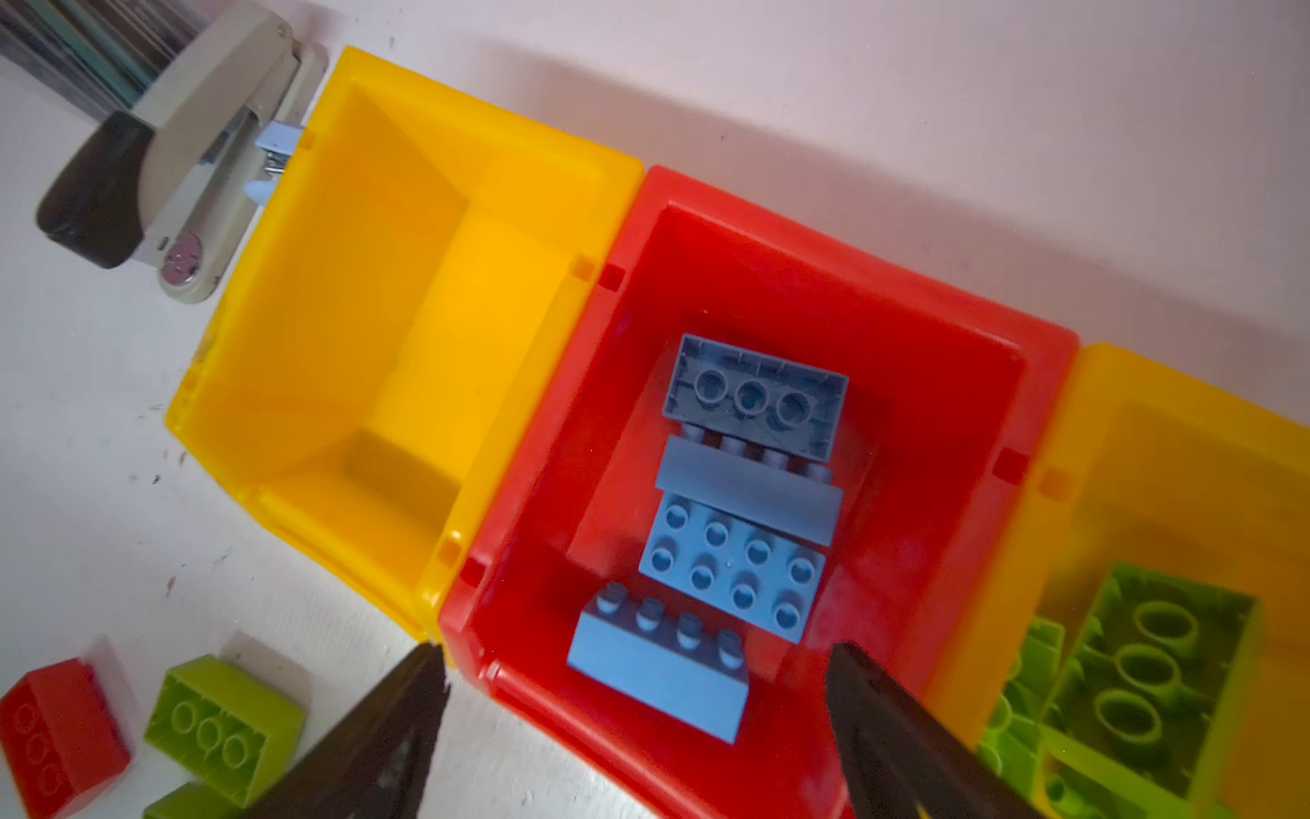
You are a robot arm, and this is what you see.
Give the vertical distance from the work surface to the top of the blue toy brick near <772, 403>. 1.1 in
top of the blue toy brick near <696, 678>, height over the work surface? 1.6 in
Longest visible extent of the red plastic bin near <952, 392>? 6.8 in
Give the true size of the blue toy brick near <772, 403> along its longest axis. 2.5 in
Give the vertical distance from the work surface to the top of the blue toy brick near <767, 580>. 1.2 in
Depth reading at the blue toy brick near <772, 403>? 7.0 in
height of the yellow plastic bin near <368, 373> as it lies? 3.1 in
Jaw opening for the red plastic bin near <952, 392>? 4.7 in
